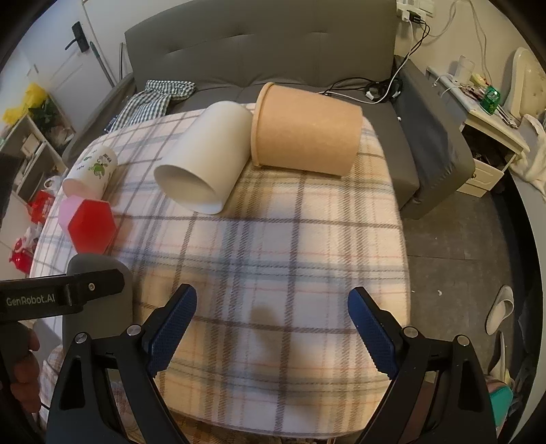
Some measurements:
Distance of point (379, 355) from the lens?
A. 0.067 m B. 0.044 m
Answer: A. 0.067 m
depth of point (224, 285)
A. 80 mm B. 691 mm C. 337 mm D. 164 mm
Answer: D. 164 mm
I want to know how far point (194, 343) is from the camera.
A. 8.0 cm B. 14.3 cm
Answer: B. 14.3 cm
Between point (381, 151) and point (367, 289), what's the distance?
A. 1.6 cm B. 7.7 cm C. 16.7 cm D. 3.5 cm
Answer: C. 16.7 cm
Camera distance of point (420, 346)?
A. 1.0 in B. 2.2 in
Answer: B. 2.2 in
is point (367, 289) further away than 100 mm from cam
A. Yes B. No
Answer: A. Yes
